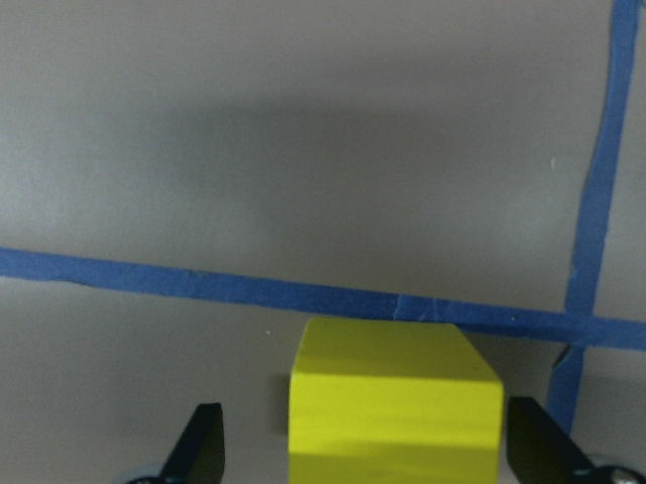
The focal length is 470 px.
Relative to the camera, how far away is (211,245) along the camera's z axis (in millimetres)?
166

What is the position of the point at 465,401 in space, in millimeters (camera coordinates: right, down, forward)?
(36, 42, 122)

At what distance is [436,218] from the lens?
0.530 ft

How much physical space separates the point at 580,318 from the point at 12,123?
21.3 centimetres

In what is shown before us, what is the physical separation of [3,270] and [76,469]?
79 millimetres

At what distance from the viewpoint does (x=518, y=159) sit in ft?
0.522

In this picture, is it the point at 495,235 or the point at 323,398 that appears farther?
the point at 495,235

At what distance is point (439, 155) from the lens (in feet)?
0.523

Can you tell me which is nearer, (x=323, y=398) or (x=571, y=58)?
(x=323, y=398)

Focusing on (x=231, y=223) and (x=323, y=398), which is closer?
(x=323, y=398)

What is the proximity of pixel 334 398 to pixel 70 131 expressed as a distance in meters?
0.129

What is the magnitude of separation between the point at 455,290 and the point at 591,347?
0.176 ft

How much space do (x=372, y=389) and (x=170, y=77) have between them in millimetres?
122

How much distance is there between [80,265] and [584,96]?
18.7cm

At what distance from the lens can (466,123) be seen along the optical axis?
0.158 metres

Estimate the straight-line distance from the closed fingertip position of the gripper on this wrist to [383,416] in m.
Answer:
0.039

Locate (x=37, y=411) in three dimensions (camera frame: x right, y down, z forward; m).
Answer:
(-0.108, 0.064, 0.173)

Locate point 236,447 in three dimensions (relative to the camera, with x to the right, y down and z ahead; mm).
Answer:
(-33, 75, 170)

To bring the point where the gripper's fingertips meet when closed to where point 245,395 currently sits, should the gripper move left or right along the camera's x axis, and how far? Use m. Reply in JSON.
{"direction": "left", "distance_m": 0.041}

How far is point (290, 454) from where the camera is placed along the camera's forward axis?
12.5cm

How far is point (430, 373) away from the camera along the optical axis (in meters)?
0.126

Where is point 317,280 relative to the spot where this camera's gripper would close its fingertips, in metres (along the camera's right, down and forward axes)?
(-0.015, -0.044, 0.006)

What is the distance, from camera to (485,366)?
13.2 cm

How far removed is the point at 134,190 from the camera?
165 mm

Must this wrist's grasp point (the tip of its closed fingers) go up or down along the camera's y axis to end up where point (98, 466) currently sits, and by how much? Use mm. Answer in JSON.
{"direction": "down", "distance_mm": 26}
